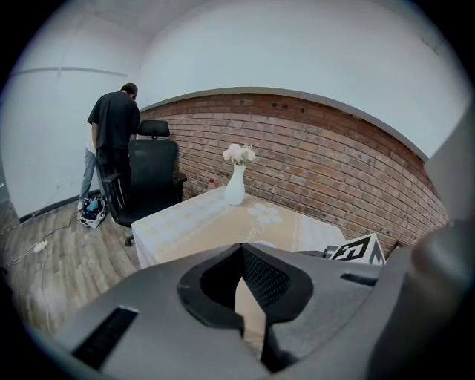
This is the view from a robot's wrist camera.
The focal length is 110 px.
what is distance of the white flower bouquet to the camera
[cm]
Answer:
47
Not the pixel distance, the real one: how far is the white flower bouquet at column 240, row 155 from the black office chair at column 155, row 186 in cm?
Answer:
103
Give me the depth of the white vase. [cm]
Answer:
54
